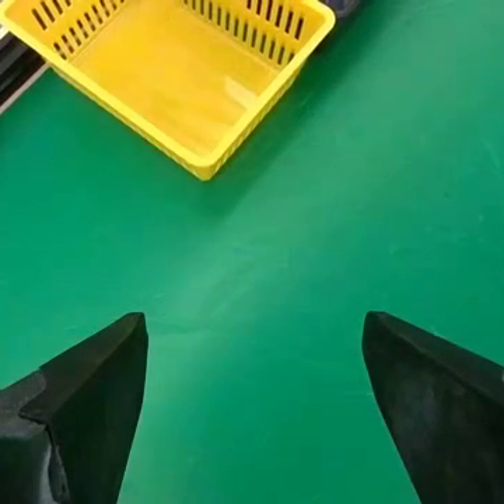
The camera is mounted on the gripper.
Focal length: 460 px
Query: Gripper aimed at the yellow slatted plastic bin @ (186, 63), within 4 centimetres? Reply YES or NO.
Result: NO
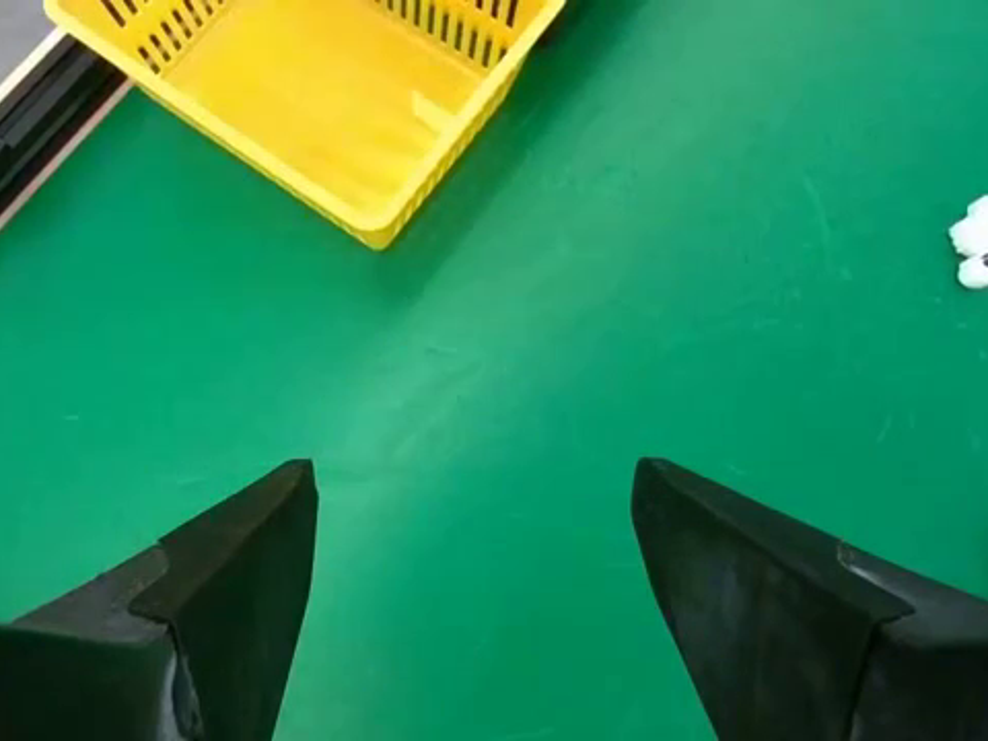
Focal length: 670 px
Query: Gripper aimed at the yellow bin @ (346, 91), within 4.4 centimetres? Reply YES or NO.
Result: NO
